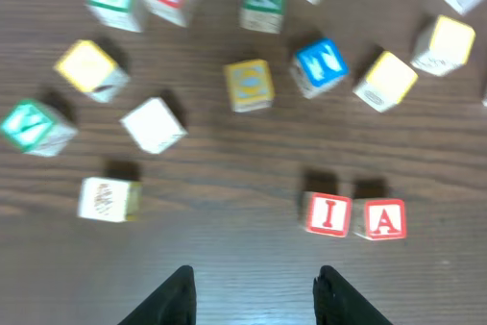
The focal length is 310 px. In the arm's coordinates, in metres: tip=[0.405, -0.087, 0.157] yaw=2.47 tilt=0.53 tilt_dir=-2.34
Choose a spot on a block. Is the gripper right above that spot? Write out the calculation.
Block: pixel (36, 129)
Spot straight below the gripper: (239, 228)
Error right in the image ~ -0.150 m
Error up in the image ~ 0.073 m
Image right, in the arm's axes = (cos(yaw), sin(yaw)) = (cos(2.47), sin(2.47)) = (-0.783, 0.622)
Image up, in the arm's axes = (-sin(yaw), cos(yaw)) = (-0.622, -0.783)
Move = error right * image right + error up * image up = -0.150 * (-0.783, 0.622) + 0.073 * (-0.622, -0.783) = (0.072, -0.150) m
Target = tip + move = (0.405, -0.087) + (0.072, -0.150) = (0.477, -0.237) m
Distance to move = sqrt(0.072**2 + (-0.150)**2) = 0.166 m
Lined up (within 0.02 m)? 0.166 >= 0.02, so no
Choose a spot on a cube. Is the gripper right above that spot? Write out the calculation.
Cube: pixel (383, 87)
Spot straight below the gripper: (239, 228)
Error right in the image ~ 0.108 m
Error up in the image ~ 0.110 m
Image right, in the arm's axes = (cos(yaw), sin(yaw)) = (cos(2.47), sin(2.47)) = (-0.783, 0.622)
Image up, in the arm's axes = (-sin(yaw), cos(yaw)) = (-0.622, -0.783)
Move = error right * image right + error up * image up = 0.108 * (-0.783, 0.622) + 0.110 * (-0.622, -0.783) = (-0.153, -0.019) m
Target = tip + move = (0.405, -0.087) + (-0.153, -0.019) = (0.252, -0.106) m
Distance to move = sqrt((-0.153)**2 + (-0.019)**2) = 0.154 m
Lined up (within 0.02 m)? 0.154 >= 0.02, so no
